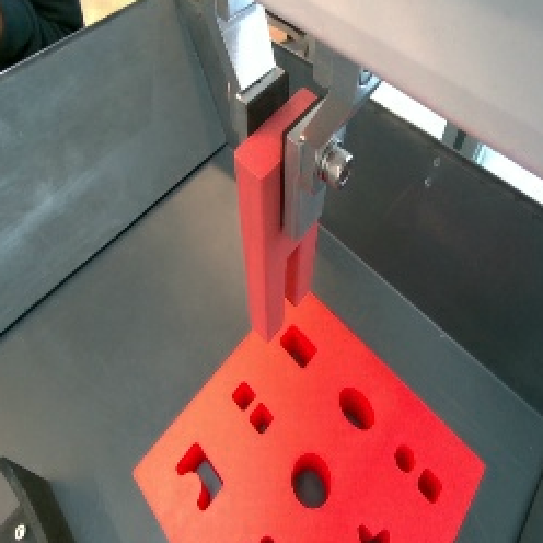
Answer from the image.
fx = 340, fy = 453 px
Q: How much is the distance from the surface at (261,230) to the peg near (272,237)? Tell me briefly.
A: About 0.9 cm, straight-line.
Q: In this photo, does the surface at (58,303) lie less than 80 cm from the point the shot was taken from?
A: Yes.
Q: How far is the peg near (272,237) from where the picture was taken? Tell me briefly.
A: I'd estimate 14.2 cm.
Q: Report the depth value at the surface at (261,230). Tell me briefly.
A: Maybe 13.5 cm.
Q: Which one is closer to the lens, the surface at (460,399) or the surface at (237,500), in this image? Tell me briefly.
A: Should be the surface at (237,500).
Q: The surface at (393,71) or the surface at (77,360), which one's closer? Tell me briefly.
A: It looks like the surface at (393,71) is nearer.
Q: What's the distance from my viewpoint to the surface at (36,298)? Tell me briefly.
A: It's about 44.9 cm away.
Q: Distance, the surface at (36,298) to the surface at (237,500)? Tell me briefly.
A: Best guess: 34.7 cm.
